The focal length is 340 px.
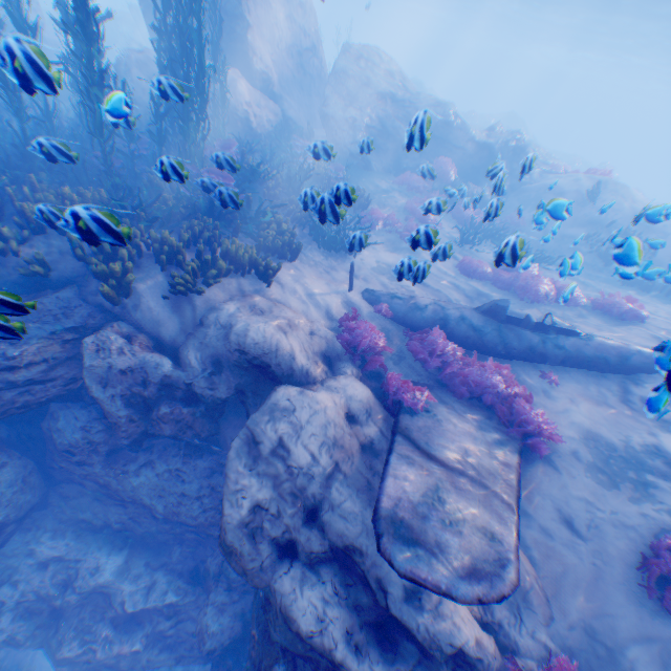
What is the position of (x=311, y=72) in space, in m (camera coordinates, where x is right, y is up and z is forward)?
(-1.31, 14.58, 18.62)

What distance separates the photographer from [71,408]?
7.02 meters

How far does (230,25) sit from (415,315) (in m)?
14.3

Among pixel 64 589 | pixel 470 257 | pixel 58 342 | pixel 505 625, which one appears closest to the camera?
pixel 505 625

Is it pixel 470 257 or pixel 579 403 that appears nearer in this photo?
pixel 579 403

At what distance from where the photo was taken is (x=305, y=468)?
554cm

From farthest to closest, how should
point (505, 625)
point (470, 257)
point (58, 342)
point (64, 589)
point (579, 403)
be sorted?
point (470, 257)
point (64, 589)
point (579, 403)
point (58, 342)
point (505, 625)

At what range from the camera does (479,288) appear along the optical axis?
1182 cm

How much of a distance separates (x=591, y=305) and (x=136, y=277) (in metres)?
13.1

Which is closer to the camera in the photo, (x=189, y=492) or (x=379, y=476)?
(x=379, y=476)

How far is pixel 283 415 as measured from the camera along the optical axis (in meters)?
5.89

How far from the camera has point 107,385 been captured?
20.6ft

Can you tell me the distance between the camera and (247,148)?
1445 centimetres

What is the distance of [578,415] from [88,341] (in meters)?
9.73

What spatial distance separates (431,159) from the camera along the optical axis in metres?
17.5

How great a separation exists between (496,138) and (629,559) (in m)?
18.6

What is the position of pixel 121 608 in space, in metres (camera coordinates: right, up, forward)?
(-5.01, -6.38, 7.84)

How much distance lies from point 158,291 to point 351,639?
6795mm

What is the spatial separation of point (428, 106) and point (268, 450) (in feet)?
63.4

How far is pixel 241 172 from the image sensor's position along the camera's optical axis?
10961mm

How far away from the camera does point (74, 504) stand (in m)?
8.27

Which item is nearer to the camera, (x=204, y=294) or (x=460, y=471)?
(x=460, y=471)

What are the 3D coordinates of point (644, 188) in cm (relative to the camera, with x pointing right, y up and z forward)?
(5047, 2408, 5484)
